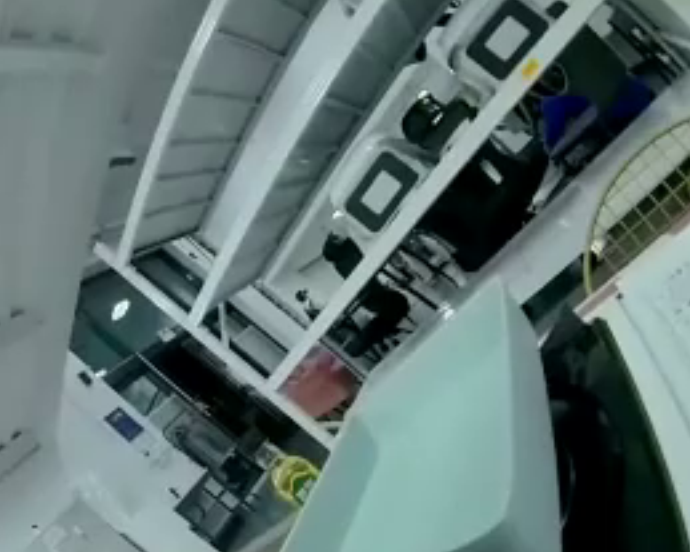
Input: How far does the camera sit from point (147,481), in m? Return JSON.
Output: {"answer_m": 3.868}
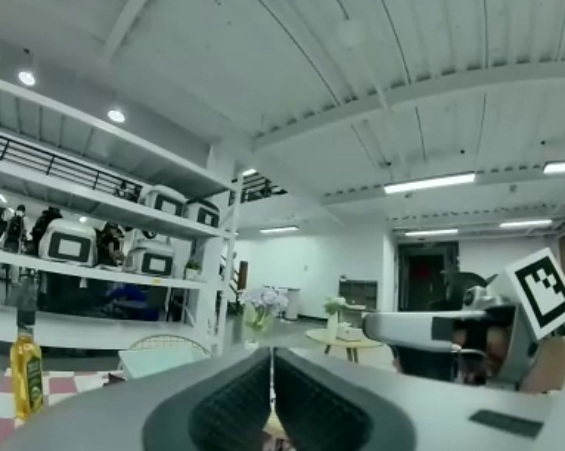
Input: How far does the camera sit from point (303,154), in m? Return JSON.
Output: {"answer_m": 3.117}
